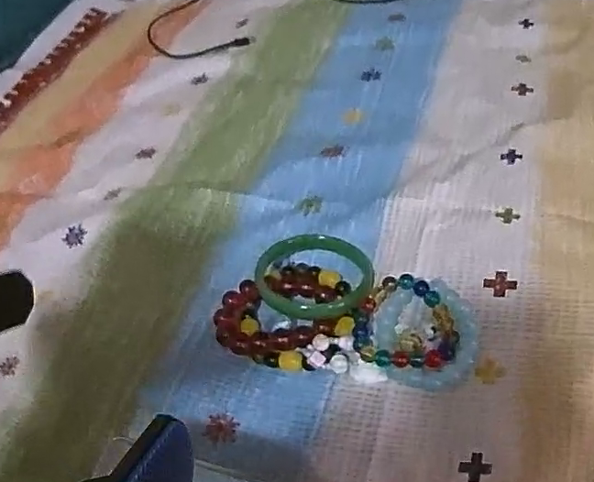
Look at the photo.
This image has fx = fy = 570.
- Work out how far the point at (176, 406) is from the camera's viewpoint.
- 31.7 cm
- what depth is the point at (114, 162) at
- 50.7 cm
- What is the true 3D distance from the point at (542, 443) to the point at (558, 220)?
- 15.3 cm
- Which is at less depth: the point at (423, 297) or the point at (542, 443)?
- The point at (542, 443)
